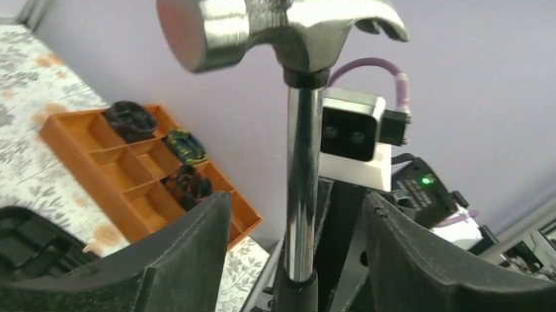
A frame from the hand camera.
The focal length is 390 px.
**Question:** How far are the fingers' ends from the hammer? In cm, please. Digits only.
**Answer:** 8.3

